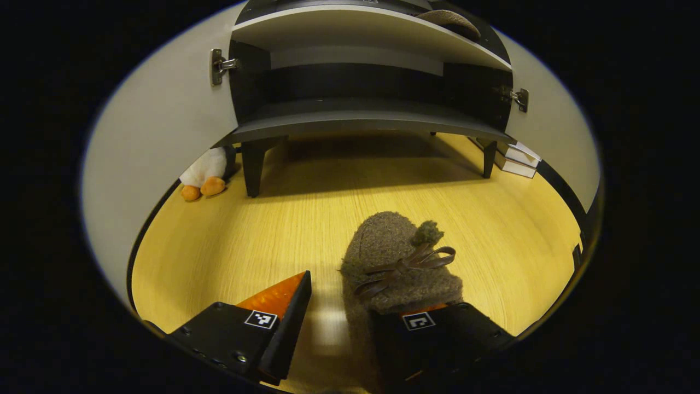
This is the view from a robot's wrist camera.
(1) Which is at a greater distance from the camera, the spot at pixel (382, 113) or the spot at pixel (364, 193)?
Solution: The spot at pixel (364, 193) is farther.
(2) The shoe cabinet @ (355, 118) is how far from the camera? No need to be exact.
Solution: It's about 0.20 m away.
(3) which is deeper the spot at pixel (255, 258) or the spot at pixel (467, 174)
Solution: The spot at pixel (467, 174).
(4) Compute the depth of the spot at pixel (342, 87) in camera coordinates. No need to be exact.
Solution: Approximately 0.34 m.
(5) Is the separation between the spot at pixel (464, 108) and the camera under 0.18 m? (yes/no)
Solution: No.
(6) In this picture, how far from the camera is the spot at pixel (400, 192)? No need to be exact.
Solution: Around 0.27 m.
